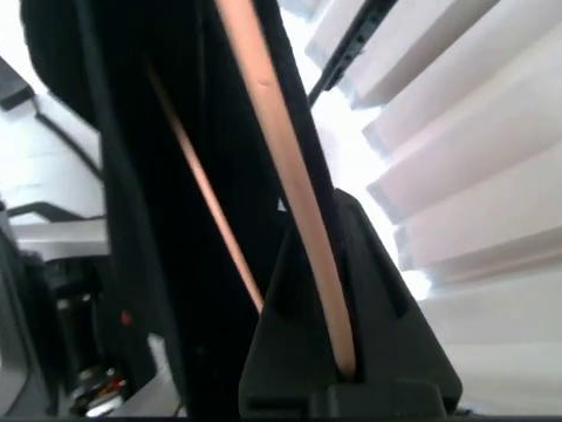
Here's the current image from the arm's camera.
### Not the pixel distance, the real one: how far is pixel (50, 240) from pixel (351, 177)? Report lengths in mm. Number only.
909

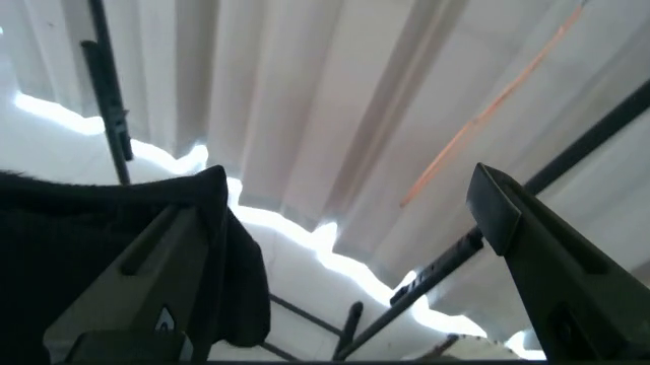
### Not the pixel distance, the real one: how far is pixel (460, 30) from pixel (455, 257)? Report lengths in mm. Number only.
457

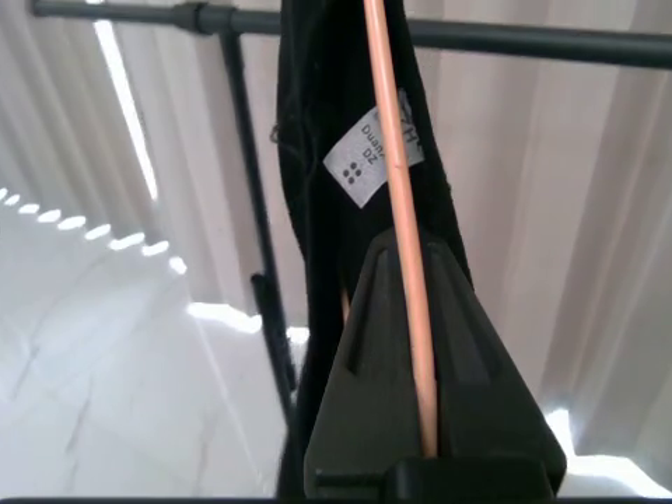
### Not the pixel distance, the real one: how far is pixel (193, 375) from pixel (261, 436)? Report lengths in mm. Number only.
306

